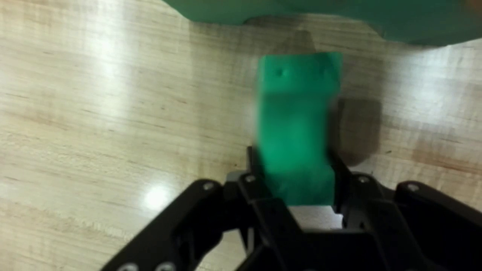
> From the camera, how far is the green curved block in centimetres? Reply in plain English.
The green curved block sits about 13.5 cm away.
> In this image, is the green curved block narrower than 1.5 cm?
No
> Estimate the distance between the camera and the light wooden tabletop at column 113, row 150. In centimetres, please. Reply in plain English.
Estimated at 19.6 cm.
> How far does the green curved block extend at its longest in centimetres? Reply in plain English.
Estimated 7.2 cm.
> How much is the distance from the green curved block at column 297, row 128 to the light wooden tabletop at column 113, row 150 in centimetres? Reply in plain English.
approx 13.3 cm
